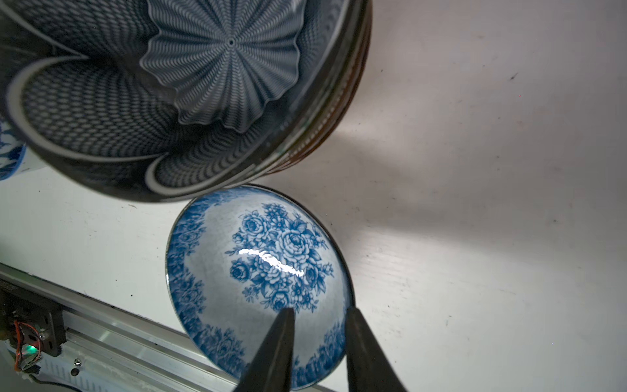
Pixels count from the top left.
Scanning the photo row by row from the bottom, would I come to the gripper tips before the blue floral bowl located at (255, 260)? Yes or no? Yes
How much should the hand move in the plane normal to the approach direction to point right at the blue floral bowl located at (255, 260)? 1.8 in to the left / 1.2 in down
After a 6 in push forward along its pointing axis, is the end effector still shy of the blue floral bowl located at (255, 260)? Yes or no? No
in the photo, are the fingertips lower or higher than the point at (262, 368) Higher
